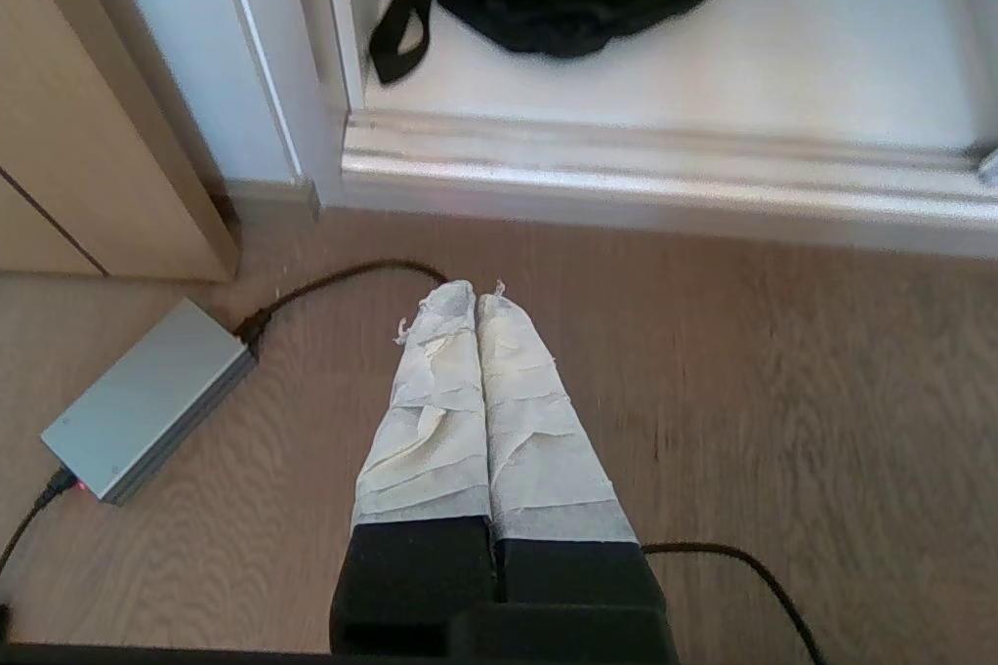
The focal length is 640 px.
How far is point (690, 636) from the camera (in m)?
0.621
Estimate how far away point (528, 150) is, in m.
0.759
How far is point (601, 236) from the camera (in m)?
0.790
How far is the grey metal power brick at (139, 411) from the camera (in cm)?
64.0
